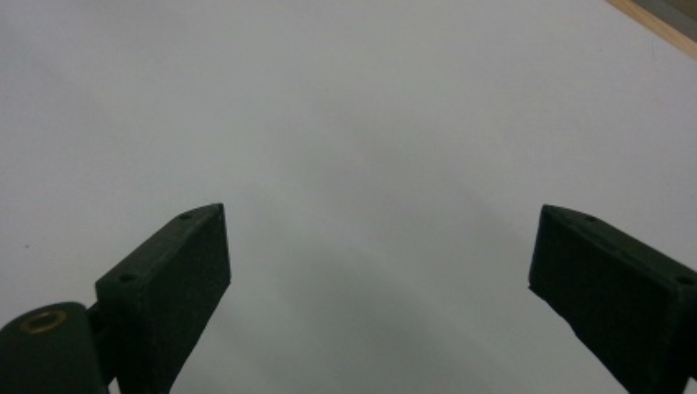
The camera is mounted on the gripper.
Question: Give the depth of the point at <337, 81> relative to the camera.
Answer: 0.182 metres.

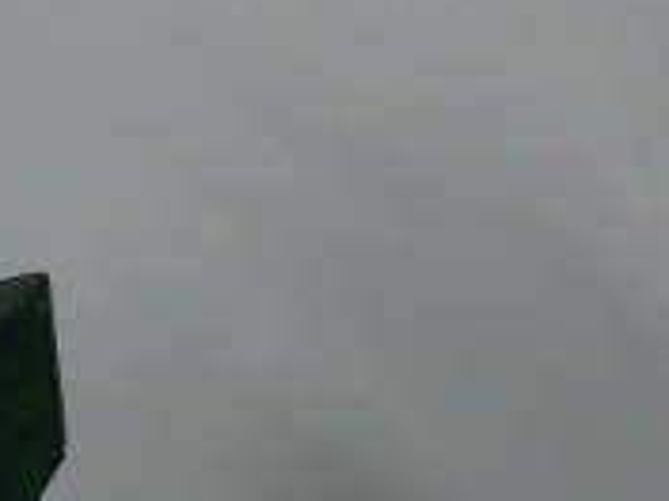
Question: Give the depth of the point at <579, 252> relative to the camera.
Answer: 0.188 metres.

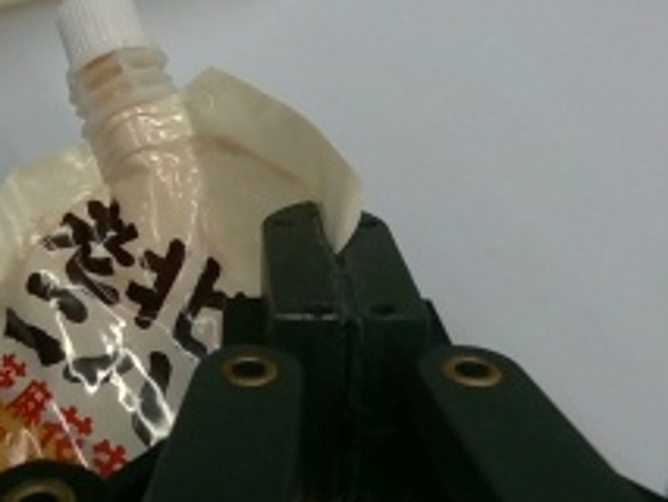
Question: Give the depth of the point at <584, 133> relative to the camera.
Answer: 0.285 metres.

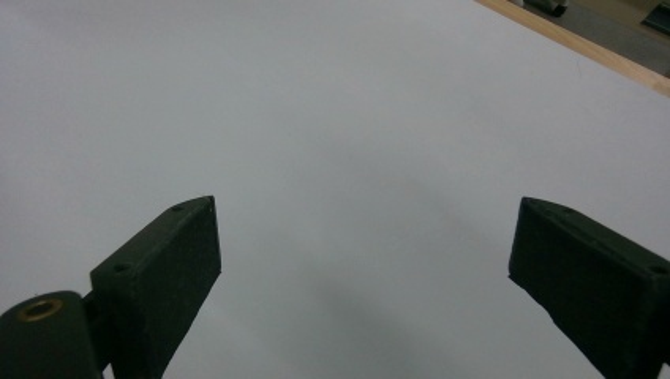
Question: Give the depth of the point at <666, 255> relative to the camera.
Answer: 0.202 metres.

